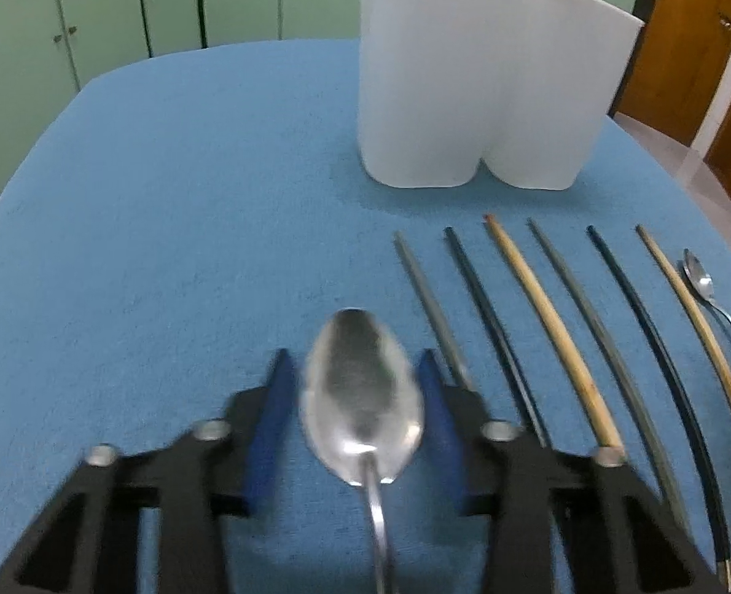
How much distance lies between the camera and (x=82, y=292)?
0.433 feet

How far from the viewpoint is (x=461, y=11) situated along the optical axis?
119 mm

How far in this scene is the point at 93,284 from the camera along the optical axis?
5.32 inches

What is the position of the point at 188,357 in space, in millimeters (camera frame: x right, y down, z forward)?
(-62, 22, 122)

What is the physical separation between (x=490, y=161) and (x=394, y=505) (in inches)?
6.99

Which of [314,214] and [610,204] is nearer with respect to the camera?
[314,214]

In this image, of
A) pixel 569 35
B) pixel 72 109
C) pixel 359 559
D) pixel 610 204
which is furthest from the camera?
pixel 72 109

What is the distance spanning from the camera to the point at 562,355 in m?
0.13

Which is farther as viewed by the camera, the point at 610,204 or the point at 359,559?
the point at 610,204

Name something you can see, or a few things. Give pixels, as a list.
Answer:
- spoon (723, 309)

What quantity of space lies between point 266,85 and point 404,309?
0.23 meters

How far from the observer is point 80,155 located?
0.638 feet

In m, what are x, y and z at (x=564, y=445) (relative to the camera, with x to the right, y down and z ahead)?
(0.069, 0.052, 0.111)

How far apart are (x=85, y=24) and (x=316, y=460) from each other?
155.1 centimetres

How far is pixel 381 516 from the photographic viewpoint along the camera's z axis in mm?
93

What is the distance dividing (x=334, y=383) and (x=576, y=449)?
88mm

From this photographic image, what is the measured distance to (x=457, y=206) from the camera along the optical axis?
0.593 feet

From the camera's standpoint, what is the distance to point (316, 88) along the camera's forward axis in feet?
0.84
